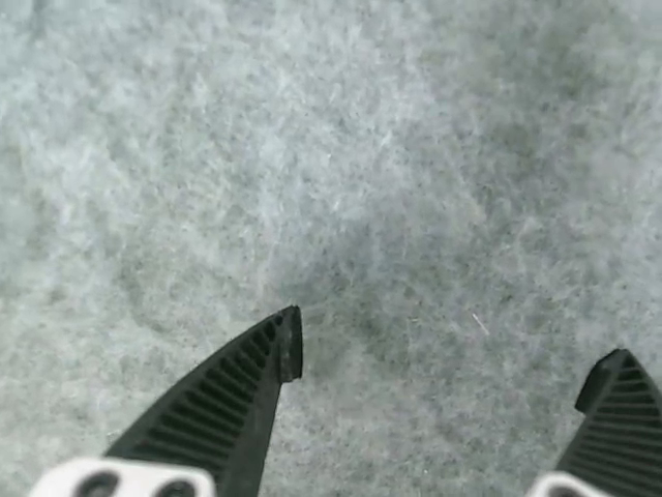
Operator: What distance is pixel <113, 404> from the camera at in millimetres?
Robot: roughly 125 mm
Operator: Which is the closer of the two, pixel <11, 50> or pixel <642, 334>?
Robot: pixel <11, 50>
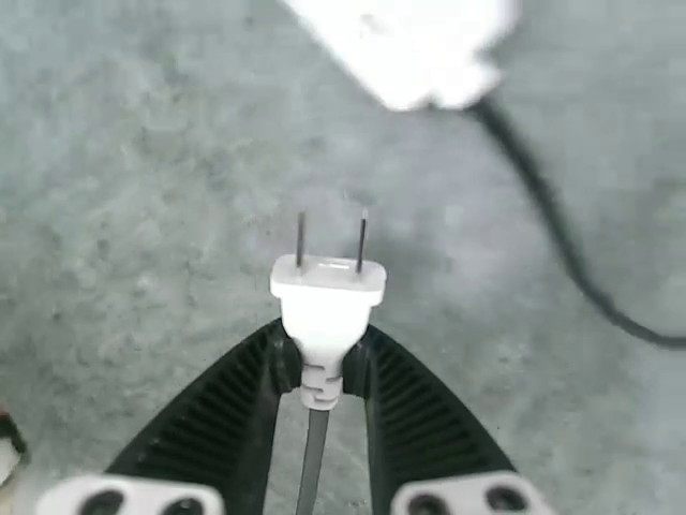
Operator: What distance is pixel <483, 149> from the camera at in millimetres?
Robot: roughly 122 mm
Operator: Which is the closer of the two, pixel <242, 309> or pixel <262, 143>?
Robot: pixel <262, 143>
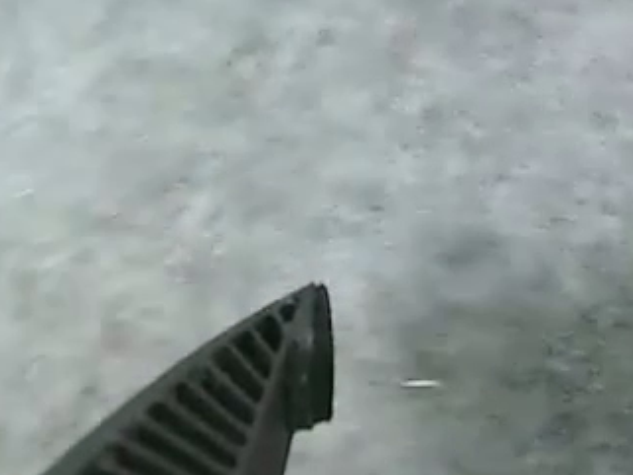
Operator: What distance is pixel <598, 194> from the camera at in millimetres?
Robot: roughly 149 mm
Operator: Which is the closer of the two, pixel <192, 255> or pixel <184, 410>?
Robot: pixel <184, 410>
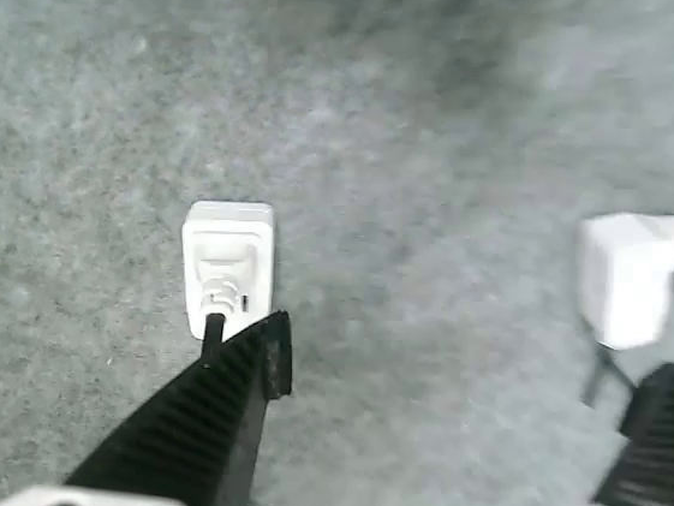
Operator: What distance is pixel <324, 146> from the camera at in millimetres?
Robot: roughly 189 mm
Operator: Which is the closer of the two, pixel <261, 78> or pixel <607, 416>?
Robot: pixel <261, 78>
